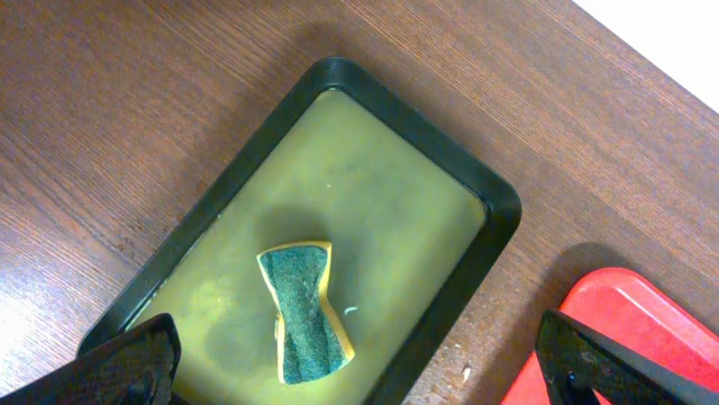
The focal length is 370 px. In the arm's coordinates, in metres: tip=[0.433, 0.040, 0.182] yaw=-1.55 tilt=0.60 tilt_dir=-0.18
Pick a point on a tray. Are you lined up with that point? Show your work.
Tray: pixel (393, 181)
Going straight down, the gripper lands at: (326, 282)
Gap right in the image ≈ 0.054 m
Gap up in the image ≈ 0.079 m
Image right, in the arm's axes = (cos(yaw), sin(yaw)) = (cos(-1.55), sin(-1.55)) = (0.021, -1.000)
Image up, in the arm's axes = (-sin(yaw), cos(yaw)) = (1.000, 0.021)
Move = gap right × image right + gap up × image up = 0.054 × (0.021, -1.000) + 0.079 × (1.000, 0.021) = (0.080, -0.052) m
New position = tip + move = (0.433, 0.040) + (0.080, -0.052) = (0.513, -0.012) m
Distance to move = √(0.080² + (-0.052)²) = 0.095 m
Lined up (within 0.02 m)? 0.095 ≥ 0.02, so no
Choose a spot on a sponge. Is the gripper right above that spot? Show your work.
Sponge: pixel (305, 309)
Going straight down, the gripper lands at: (326, 282)
Gap right in the image ≈ -0.015 m
Gap up in the image ≈ -0.019 m
Image right, in the arm's axes = (cos(yaw), sin(yaw)) = (cos(-1.55), sin(-1.55)) = (0.021, -1.000)
Image up, in the arm's axes = (-sin(yaw), cos(yaw)) = (1.000, 0.021)
Move = gap right × image right + gap up × image up = -0.015 × (0.021, -1.000) + (-0.019) × (1.000, 0.021) = (-0.019, 0.015) m
New position = tip + move = (0.433, 0.040) + (-0.019, 0.015) = (0.414, 0.055) m
Distance to move = √((-0.019)² + 0.015²) = 0.024 m
Lined up (within 0.02 m)? 0.024 ≥ 0.02, so no
